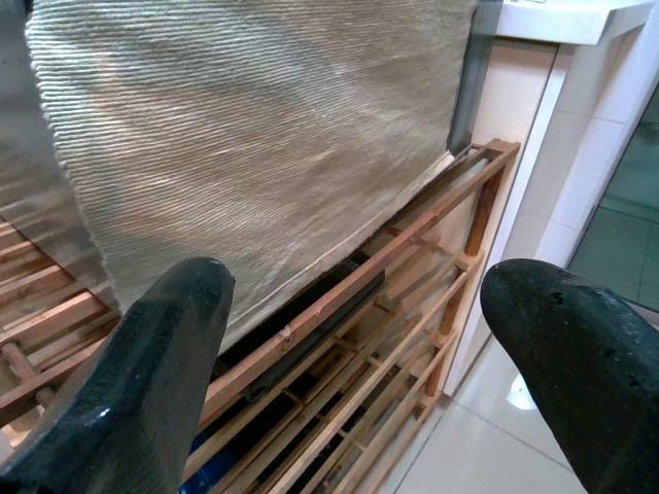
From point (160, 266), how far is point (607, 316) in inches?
6.18

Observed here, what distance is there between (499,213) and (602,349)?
61.9 cm

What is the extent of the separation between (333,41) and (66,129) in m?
0.130

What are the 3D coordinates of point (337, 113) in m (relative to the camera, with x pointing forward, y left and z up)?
(0.228, -0.005, 0.070)

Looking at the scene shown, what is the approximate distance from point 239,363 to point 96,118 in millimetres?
158

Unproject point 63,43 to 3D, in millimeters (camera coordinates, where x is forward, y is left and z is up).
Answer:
(131, 83, 62)

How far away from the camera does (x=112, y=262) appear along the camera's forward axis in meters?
0.160

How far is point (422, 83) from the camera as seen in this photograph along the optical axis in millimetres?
303

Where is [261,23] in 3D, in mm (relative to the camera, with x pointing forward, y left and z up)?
(170, 28, 89)

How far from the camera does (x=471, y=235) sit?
2.208 ft

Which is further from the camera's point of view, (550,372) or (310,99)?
(310,99)

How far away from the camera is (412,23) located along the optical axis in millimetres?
257

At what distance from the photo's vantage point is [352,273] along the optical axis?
1.061 ft

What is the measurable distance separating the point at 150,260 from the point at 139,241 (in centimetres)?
1.0

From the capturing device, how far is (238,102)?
174mm

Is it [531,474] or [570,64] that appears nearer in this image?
[570,64]

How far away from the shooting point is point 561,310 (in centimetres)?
7.3

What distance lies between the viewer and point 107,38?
0.135m

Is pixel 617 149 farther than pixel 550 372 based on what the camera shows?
Yes

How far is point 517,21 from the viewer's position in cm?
50.6

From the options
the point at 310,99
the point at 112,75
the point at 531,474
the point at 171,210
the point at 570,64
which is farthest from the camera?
the point at 531,474

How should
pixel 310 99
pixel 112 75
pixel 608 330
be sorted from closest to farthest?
1. pixel 608 330
2. pixel 112 75
3. pixel 310 99

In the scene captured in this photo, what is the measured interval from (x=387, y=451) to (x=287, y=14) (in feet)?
2.765
